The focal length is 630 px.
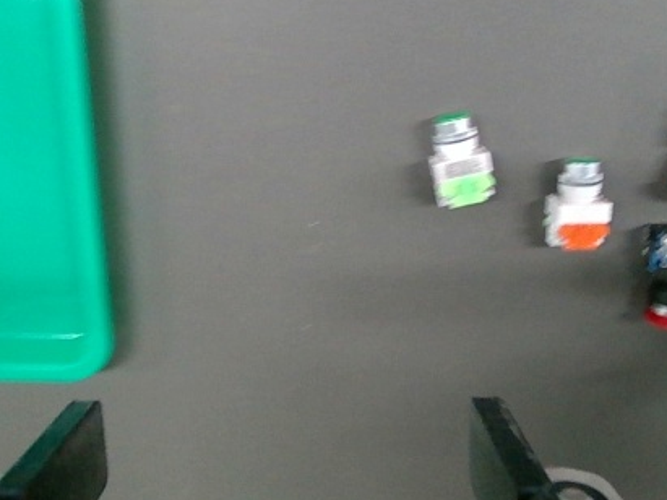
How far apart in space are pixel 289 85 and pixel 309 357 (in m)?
0.219

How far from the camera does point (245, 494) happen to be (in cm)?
56.7

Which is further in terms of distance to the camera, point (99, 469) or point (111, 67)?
point (111, 67)

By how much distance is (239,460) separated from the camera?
555 mm

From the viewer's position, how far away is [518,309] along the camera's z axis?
50.1 centimetres

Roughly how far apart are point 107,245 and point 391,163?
227 mm

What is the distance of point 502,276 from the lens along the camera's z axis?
491mm

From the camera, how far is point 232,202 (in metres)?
0.472

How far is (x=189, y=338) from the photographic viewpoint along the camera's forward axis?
51.3 cm

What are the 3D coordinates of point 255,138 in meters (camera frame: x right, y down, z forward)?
(-0.057, -0.081, 0.455)

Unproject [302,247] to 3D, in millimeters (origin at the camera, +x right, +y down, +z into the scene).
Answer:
(-24, -3, 485)

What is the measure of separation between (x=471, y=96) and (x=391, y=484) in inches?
13.31

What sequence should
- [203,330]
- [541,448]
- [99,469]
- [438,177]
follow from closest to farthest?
[99,469] → [438,177] → [203,330] → [541,448]

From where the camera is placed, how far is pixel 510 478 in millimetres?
119

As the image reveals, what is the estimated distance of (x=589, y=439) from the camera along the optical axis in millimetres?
543

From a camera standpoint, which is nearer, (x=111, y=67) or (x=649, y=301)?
(x=111, y=67)

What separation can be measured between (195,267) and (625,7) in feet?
1.192

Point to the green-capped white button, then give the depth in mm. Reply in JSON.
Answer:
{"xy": [458, 166], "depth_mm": 432}
